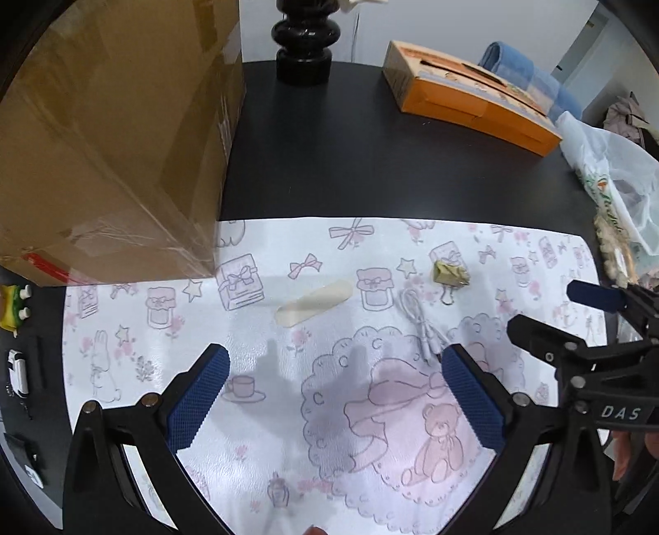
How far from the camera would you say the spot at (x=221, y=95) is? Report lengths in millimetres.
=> Maybe 163 mm.
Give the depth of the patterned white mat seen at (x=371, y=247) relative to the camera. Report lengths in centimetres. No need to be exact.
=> About 22 cm from the camera.
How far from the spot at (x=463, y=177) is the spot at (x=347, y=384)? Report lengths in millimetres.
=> Somewhere around 260 mm.
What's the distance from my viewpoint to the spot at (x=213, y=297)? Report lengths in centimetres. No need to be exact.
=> The depth is 19 cm.
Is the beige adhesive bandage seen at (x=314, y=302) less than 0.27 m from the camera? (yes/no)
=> yes
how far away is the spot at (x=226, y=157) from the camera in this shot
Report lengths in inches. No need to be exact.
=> About 8 in from the camera.
